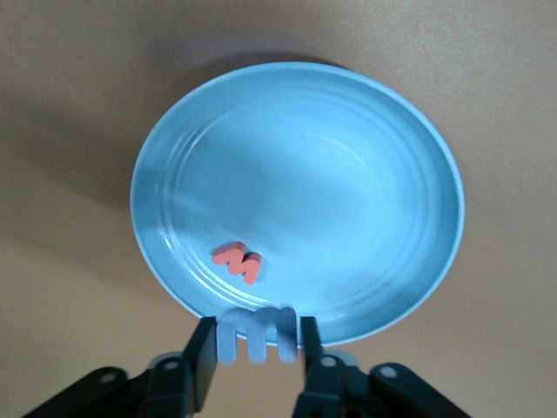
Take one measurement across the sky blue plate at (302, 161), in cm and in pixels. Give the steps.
Real size ≈ 19.0 cm
Edge pixels: (137, 162), (461, 235)
Size in the image = √((461 - 137)² + (235 - 162)²) = 332 px
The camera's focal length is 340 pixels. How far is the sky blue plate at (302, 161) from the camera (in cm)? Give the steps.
Distance from the camera = focal length × real size / size in the image = 340 × 19.0 / 332 = 19.5 cm
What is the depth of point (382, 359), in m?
0.286
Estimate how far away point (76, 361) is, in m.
0.326
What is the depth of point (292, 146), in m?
0.198
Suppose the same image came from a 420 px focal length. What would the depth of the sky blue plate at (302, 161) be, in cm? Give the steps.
Distance from the camera = focal length × real size / size in the image = 420 × 19.0 / 332 = 24.0 cm
